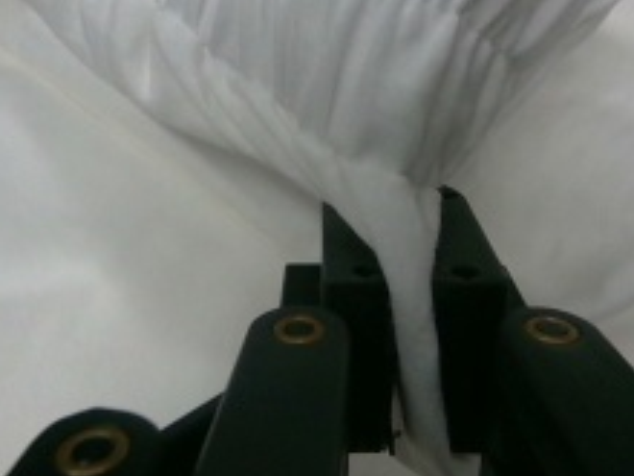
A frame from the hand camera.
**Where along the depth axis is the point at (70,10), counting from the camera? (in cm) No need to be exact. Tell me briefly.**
The point at (70,10) has a depth from the camera of 13 cm.

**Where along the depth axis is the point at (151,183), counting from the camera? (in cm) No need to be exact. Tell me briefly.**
The point at (151,183) has a depth from the camera of 17 cm.

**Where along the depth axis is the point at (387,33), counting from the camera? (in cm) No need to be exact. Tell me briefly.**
The point at (387,33) has a depth from the camera of 8 cm.

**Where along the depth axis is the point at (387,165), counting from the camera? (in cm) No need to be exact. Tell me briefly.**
The point at (387,165) has a depth from the camera of 9 cm.

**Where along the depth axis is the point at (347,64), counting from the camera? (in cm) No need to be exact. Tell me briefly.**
The point at (347,64) has a depth from the camera of 8 cm.

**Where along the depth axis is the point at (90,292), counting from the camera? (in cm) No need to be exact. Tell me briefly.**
The point at (90,292) has a depth from the camera of 16 cm.

